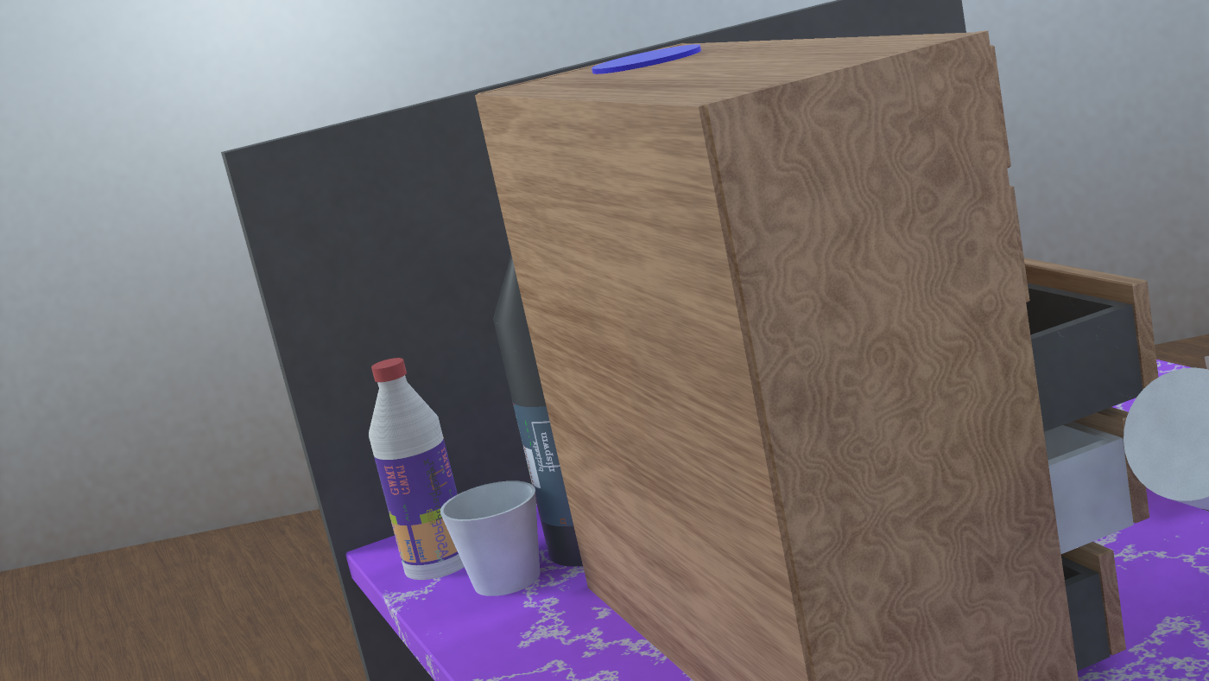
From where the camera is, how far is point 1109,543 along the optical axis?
1174 mm

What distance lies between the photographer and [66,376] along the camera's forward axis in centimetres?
425.6

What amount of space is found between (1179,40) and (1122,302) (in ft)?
11.026

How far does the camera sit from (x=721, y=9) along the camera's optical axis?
398.1 centimetres

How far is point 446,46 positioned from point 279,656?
1.661 meters

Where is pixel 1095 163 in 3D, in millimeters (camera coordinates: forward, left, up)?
(4086, -1350, 486)

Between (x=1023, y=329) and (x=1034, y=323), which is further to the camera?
(x=1034, y=323)

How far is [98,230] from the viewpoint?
414.4 centimetres

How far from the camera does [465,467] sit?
1540 millimetres

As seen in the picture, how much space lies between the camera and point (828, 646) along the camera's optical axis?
89.3 cm

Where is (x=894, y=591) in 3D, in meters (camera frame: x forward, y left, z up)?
(0.904, -0.176, -0.153)

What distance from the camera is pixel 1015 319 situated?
904 millimetres

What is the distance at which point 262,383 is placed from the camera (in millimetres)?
4259

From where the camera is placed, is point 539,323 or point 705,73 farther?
point 539,323

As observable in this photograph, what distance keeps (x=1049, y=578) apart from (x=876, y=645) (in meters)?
0.130

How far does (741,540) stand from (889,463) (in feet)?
0.355

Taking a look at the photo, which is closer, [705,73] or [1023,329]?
[1023,329]
